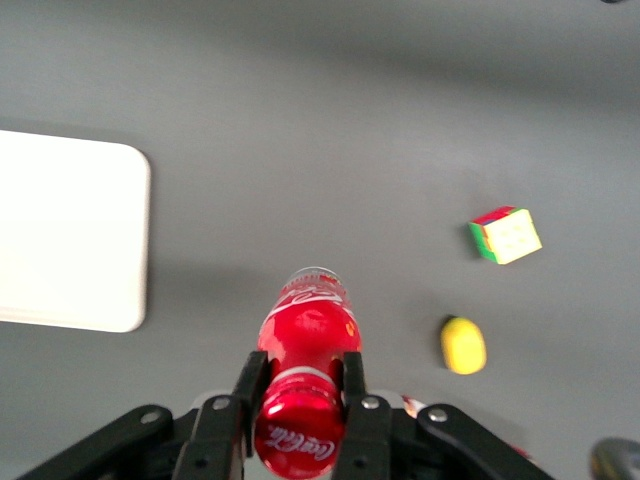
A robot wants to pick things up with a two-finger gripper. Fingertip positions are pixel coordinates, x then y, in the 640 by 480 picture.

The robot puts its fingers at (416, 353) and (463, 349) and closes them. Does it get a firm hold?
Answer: No

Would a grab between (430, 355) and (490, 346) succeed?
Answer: Yes

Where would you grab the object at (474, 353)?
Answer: [[436, 346], [482, 340]]

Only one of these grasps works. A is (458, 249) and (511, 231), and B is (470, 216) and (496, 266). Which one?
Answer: B

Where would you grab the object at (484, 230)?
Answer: [[471, 233], [517, 206]]

